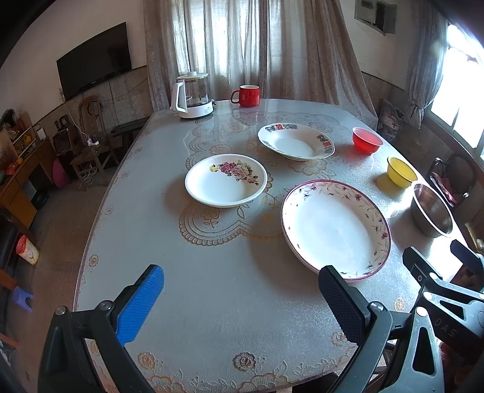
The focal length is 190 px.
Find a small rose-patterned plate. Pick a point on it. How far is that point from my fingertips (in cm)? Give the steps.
Where the fingertips would meet: at (240, 259), depth ≈ 13.1 cm
Small rose-patterned plate: at (225, 180), depth ≈ 36.6 cm
Ahead = object depth − fingertip depth = 36.6 − 13.1 = 23.5 cm
Right of the fingertips ≈ -2.9 cm
Down from the fingertips ≈ -9.6 cm
Straight-line distance = √(ahead² + right² + down²) = √(23.5² + (-2.9)² + (-9.6)²) = 25.6 cm
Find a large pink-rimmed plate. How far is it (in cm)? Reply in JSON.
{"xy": [335, 226], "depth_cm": 28.9}
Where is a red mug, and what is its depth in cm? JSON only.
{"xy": [248, 95], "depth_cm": 64.4}
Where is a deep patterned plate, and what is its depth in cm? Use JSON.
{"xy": [295, 145], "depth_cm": 46.5}
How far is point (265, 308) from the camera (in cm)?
21.2
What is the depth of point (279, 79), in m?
1.51
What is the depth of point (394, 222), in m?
0.29
